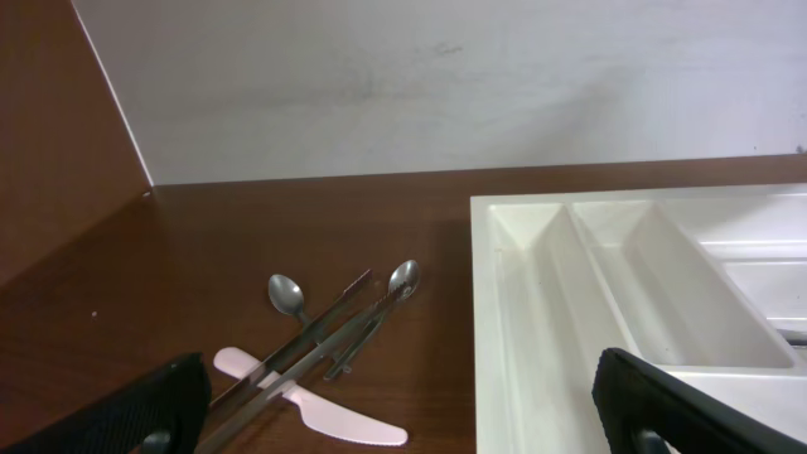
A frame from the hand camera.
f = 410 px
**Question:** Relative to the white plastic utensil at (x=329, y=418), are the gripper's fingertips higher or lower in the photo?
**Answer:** Higher

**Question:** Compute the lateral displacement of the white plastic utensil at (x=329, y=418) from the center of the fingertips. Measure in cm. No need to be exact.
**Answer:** Left by 5 centimetres

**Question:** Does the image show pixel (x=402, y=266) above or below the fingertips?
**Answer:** Above

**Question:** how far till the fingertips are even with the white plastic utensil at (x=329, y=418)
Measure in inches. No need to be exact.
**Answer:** 5 inches

